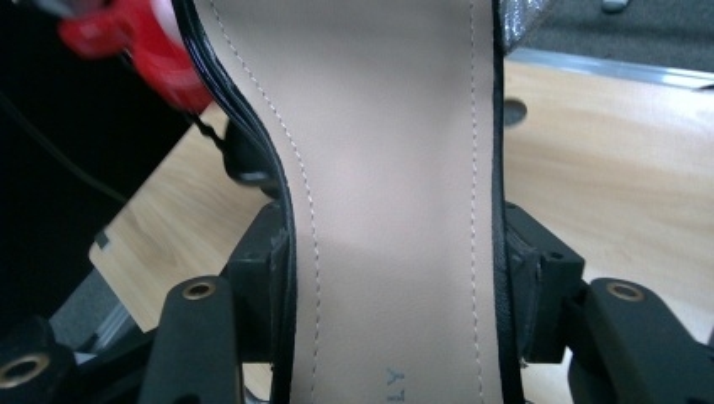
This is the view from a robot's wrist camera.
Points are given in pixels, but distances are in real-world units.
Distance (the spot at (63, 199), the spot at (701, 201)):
64 in.
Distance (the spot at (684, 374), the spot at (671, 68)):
56 in.
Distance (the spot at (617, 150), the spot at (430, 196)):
16 in.
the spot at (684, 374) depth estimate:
2 in.
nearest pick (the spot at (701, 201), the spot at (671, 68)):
The spot at (701, 201).
